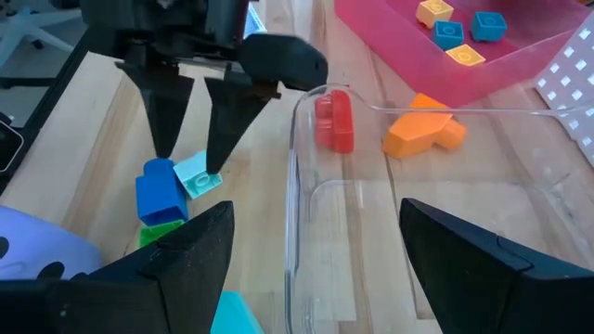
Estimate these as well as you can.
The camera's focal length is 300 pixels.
What depth does the camera see the spot at pixel (x=134, y=70) at? No need to be exact.
=> 222 millimeters
is the spot at pixel (x=396, y=267) further away than 100 millimeters from cam
=> yes
how far between the spot at pixel (x=439, y=126) and the spot at pixel (x=461, y=17)
No need to be exact.
=> 246 millimeters
Estimate how far from the lens the spot at pixel (x=92, y=75) is. No need to be exact.
=> 370 millimeters
distance camera the spot at pixel (x=439, y=126)
No need to be exact.
=> 281 millimeters
